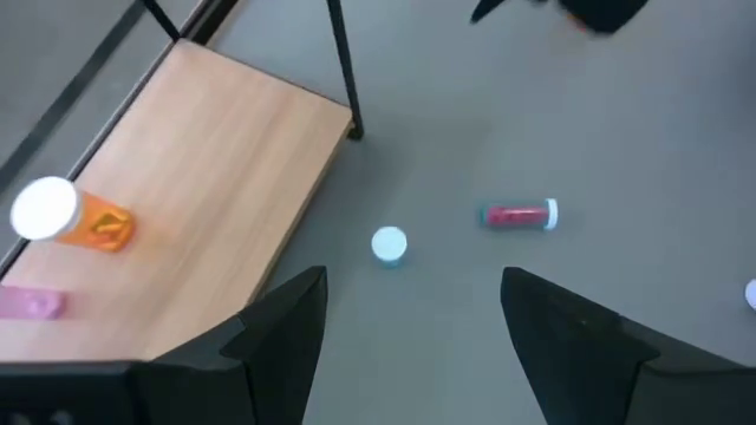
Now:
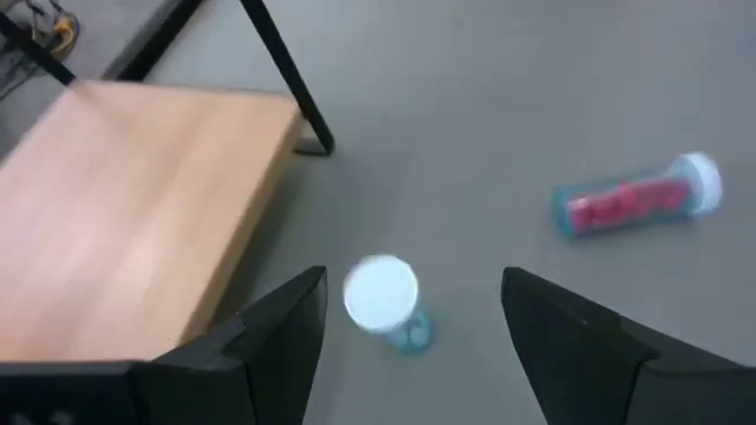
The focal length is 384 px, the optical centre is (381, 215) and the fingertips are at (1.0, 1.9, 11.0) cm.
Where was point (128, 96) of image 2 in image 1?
[228, 69]
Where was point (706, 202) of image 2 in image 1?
[550, 224]
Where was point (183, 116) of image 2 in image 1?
[273, 102]
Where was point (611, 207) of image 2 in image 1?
[507, 218]
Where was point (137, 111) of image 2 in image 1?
[237, 88]
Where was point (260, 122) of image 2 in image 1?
[326, 123]
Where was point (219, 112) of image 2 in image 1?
[298, 106]
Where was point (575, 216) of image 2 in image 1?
[489, 219]
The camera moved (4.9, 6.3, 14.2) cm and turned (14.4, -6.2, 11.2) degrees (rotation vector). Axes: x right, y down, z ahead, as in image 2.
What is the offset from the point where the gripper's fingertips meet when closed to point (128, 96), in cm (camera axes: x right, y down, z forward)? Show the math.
In image 1: (228, 69)
Lens distortion: small
With the camera's turn undone = (228, 69) rotated by (-14.4, 6.2, -11.2) degrees = (267, 200)
Shift in x = 267 − 128 = 139 px
Pixels from centre = 267 − 381 = -114 px
Depth = (focal length × move right − pixels from centre × move ahead) / shift = (384 × 4.9 − (-114) × 14.2) / 139 = (1881.6 − (-1618.8)) / 139 = 3500.4 / 139 = 25.2 cm
Right of the camera ≈ -16.8 cm
Down from the camera ≈ -8.0 cm
Offset = (right, down, depth) − fingertips = (-16.8, -8.0, 25.2) − (1.0, 1.9, 11.0) = (-17.8, -9.9, 14.2) cm
Between the fingers? no
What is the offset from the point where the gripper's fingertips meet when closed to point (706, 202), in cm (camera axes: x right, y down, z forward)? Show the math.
In image 1: (550, 224)
Lens distortion: small
With the camera's turn undone = (550, 224) rotated by (-14.4, 6.2, -11.2) degrees = (616, 285)
Shift in x = 616 − 706 = -90 px
Pixels from centre = 616 − 381 = 235 px
Depth = (focal length × move right − pixels from centre × move ahead) / shift = (384 × 4.9 − 235 × 14.2) / (-90) = (1881.6 − 3337) / (-90) = -1455.4 / (-90) = 16.2 cm
Right of the camera ≈ 13.9 cm
Down from the camera ≈ -0.6 cm
Offset = (right, down, depth) − fingertips = (13.9, -0.6, 16.2) − (1.0, 1.9, 11.0) = (12.9, -2.5, 5.2) cm
Between the fingers? no
